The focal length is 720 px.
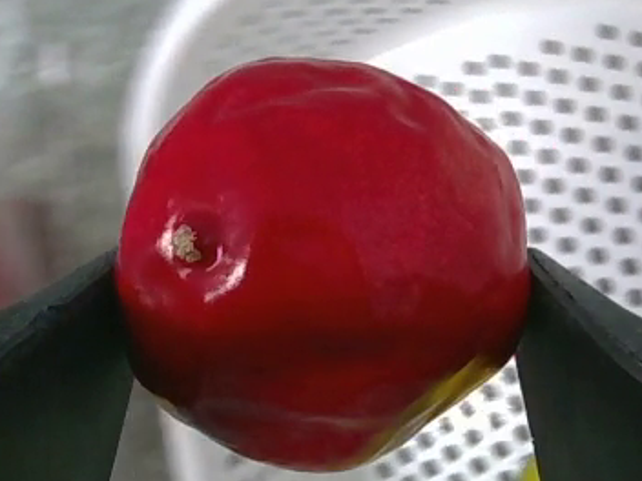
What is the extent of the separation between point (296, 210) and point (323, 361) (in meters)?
0.023

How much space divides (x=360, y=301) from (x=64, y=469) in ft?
0.166

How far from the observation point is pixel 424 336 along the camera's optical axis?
10.9cm

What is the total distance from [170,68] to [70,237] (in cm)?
17.4

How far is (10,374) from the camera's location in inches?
3.67

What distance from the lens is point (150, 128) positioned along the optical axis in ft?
0.857

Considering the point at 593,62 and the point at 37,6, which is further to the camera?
the point at 37,6

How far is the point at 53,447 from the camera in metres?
0.107

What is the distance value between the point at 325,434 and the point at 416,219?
37 millimetres

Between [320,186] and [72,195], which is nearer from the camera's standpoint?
[320,186]

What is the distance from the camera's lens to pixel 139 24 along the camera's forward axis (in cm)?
36.4

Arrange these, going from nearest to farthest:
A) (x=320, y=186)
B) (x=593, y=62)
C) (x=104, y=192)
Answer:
(x=320, y=186), (x=593, y=62), (x=104, y=192)

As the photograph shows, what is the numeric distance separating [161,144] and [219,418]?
0.145 feet

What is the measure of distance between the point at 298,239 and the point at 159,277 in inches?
0.88

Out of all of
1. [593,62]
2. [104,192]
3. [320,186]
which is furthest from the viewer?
[104,192]

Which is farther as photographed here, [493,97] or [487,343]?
[493,97]

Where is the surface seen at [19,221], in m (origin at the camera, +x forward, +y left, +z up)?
(0.411, 0.170, 0.011)

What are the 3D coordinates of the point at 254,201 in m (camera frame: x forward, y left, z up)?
(0.103, 0.009, 0.006)

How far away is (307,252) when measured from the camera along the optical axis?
0.103 metres

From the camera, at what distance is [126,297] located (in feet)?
0.386

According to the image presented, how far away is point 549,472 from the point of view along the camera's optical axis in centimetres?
12.0

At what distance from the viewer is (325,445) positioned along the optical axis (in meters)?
0.118

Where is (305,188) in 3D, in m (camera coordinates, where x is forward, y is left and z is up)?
(0.103, 0.002, 0.008)
